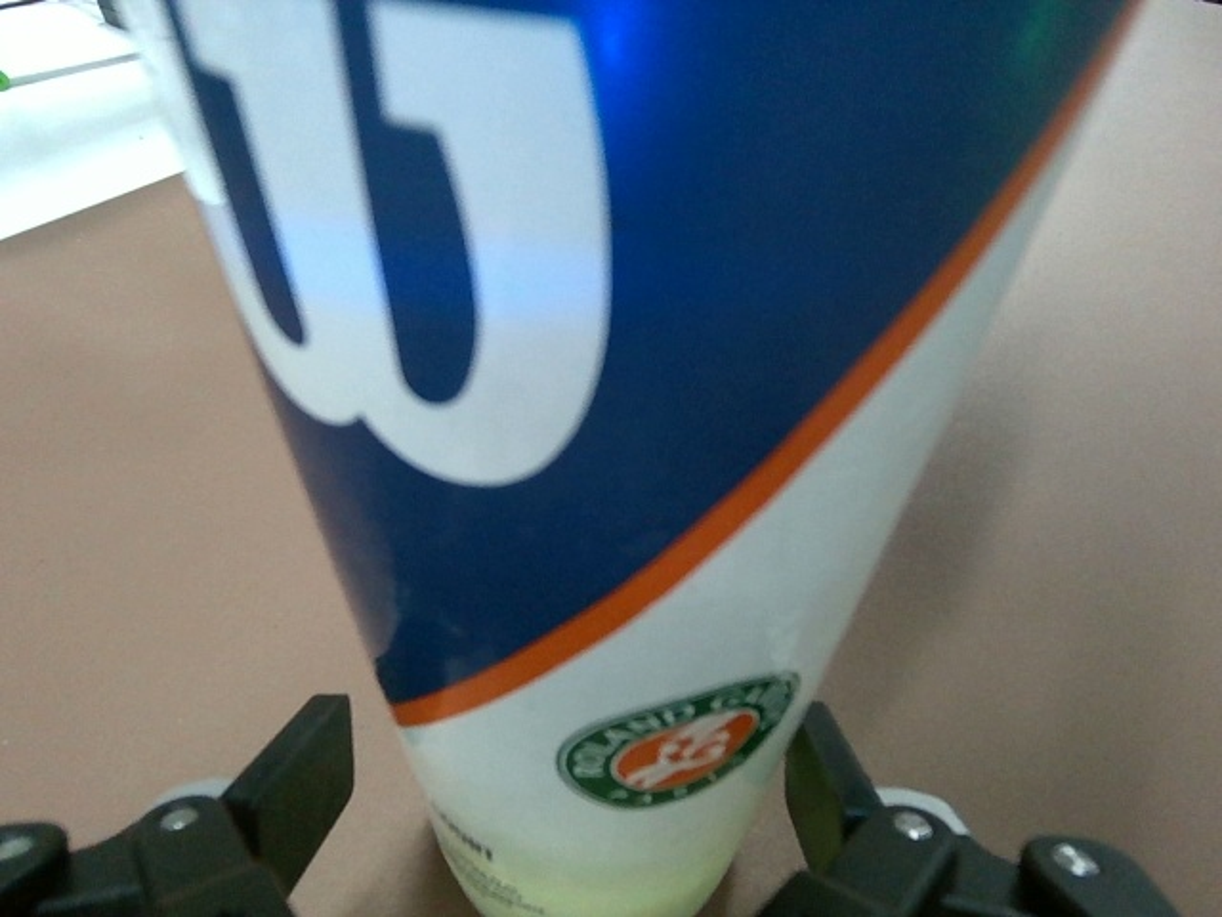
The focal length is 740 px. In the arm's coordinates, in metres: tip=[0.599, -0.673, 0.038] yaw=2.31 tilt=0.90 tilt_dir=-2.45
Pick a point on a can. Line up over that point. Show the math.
Can: pixel (617, 291)
Going straight down, the gripper lands at: (571, 811)
Error right in the picture: about 0.004 m
Error up in the picture: about -0.032 m (measured in the arm's xy plane; from this camera angle, the point appears above the landing spot)
Picture right, in the arm's axes = (cos(yaw), sin(yaw)) = (cos(2.31), sin(2.31)) = (-0.674, 0.739)
Picture up, in the arm's axes = (-sin(yaw), cos(yaw)) = (-0.739, -0.674)
Move = error right * picture right + error up * picture up = 0.004 * (-0.674, 0.739) + (-0.032) * (-0.739, -0.674) = (0.021, 0.025) m
Goal = tip + move = (0.599, -0.673) + (0.021, 0.025) = (0.620, -0.648) m
Length of the move = sqrt(0.021^2 + 0.025^2) = 0.033 m
Lined up before moving (within 0.02 m)? 0.033 >= 0.02, so no
